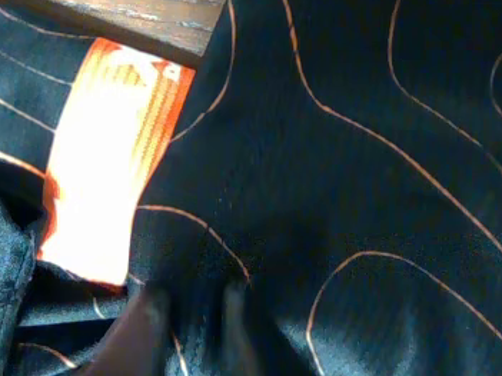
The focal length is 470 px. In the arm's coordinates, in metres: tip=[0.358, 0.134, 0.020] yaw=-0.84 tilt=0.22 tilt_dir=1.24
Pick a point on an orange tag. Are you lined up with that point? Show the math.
Orange tag: pixel (126, 102)
Spot straight below the gripper: (192, 315)
Error right in the picture ≈ -0.017 m
Error up in the picture ≈ 0.041 m
Picture right, in the arm's axes = (cos(yaw), sin(yaw)) = (cos(-0.84), sin(-0.84)) = (0.667, -0.745)
Picture up, in the arm's axes = (-sin(yaw), cos(yaw)) = (0.745, 0.667)
Move = error right × picture right + error up × picture up = -0.017 × (0.667, -0.745) + 0.041 × (0.745, 0.667) = (0.019, 0.040) m
Goal = tip + move = (0.358, 0.134) + (0.019, 0.040) = (0.377, 0.174) m
Length of the move = √(0.019² + 0.040²) = 0.044 m
Lined up (within 0.02 m)? 0.044 ≥ 0.02, so no
